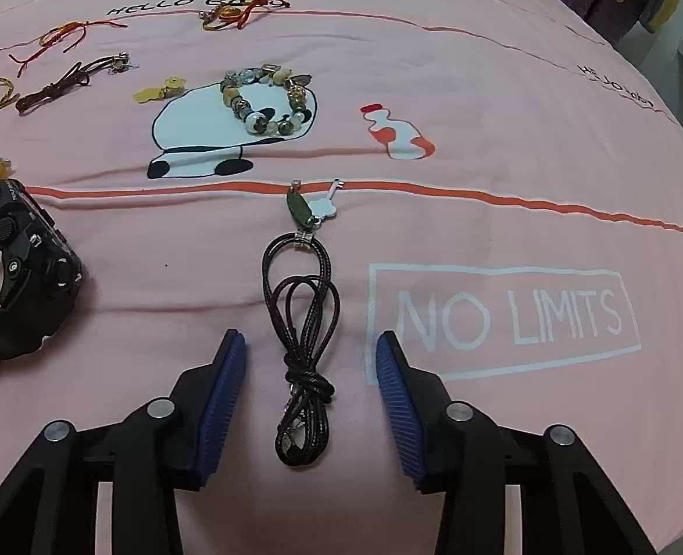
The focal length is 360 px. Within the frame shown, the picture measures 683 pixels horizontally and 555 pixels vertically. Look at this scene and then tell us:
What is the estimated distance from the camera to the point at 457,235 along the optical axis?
0.489 ft

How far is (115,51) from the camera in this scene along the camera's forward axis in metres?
0.204

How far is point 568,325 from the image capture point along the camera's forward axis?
13.6cm

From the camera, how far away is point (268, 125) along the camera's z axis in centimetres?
17.6

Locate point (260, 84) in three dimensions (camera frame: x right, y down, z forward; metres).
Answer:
(-0.049, -0.122, 0.199)

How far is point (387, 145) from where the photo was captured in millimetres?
176

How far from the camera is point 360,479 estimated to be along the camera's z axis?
99 millimetres

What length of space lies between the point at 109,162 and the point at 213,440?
149mm

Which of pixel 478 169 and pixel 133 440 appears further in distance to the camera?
pixel 478 169

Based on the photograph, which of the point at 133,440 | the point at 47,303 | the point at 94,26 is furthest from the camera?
the point at 94,26

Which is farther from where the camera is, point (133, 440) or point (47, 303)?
point (47, 303)

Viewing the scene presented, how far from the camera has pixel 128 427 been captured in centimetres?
6.6

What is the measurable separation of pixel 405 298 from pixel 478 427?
6.1 centimetres

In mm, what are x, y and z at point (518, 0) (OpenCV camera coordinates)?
(364, -527, 476)

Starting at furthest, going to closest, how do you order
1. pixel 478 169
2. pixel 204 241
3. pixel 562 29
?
pixel 562 29
pixel 478 169
pixel 204 241

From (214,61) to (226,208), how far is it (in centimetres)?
14.6

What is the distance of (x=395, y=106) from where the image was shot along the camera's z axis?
0.655 feet

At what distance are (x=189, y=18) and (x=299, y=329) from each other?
306mm

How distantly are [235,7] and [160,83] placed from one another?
13.3 cm

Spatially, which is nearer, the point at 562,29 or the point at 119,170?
the point at 119,170

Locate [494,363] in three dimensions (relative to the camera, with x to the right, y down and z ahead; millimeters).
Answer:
(57, 32, 122)

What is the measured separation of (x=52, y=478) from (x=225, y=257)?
0.098 metres

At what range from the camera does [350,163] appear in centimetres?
16.5
